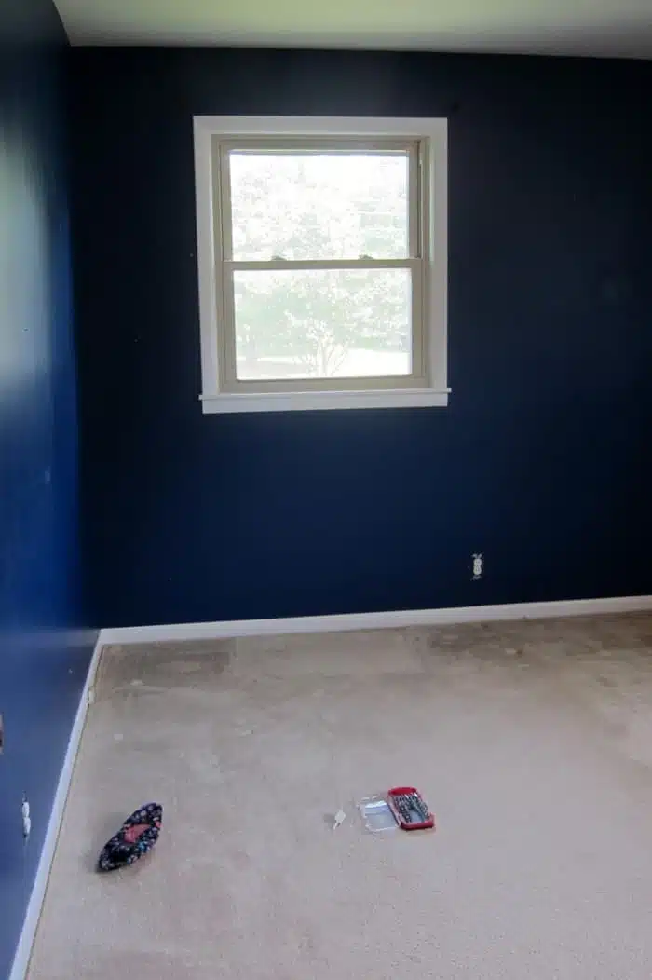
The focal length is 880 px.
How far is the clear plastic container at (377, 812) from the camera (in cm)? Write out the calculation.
Edge pixels: (372, 796), (386, 832)
True size across the view: about 10.8 cm
Size in pixels = sqrt((386 - 372)^2 + (832 - 796)^2) = 39 px
Distance from the camera = focal length * true size / size in pixels = 880 * 10.8 / 39 = 243.7 cm
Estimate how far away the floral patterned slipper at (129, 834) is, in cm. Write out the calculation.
Edge pixels: (161, 805), (102, 872)
True size across the view: about 24.1 cm
Size in pixels = sqrt((161 - 102)^2 + (872 - 805)^2) = 89 px
Distance from the camera = focal length * true size / size in pixels = 880 * 24.1 / 89 = 238.3 cm
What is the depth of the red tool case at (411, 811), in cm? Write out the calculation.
Edge pixels: (388, 790), (434, 827)
True size across the view: about 16.8 cm
Size in pixels = sqrt((434 - 388)^2 + (827 - 790)^2) = 59 px
Distance from the camera = focal length * true size / size in pixels = 880 * 16.8 / 59 = 250.6 cm
